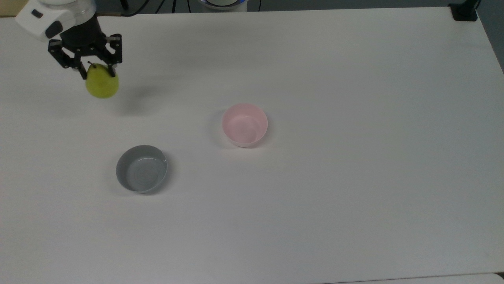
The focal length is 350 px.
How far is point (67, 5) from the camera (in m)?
0.574
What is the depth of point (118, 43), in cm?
70.5
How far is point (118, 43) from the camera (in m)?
0.705
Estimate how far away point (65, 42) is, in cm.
65.6
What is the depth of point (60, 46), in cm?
69.1
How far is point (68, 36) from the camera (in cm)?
63.6
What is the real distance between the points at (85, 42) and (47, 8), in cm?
9.0
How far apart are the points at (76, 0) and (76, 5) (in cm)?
0.9
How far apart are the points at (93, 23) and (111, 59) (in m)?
0.110
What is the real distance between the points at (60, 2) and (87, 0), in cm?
4.5
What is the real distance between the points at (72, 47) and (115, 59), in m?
0.084
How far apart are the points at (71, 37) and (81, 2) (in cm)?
8.0
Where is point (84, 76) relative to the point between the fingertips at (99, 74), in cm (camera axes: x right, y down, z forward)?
-2.5, 0.7, -1.5
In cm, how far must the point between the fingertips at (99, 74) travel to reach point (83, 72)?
3.4
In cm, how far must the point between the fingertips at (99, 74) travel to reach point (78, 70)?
4.6
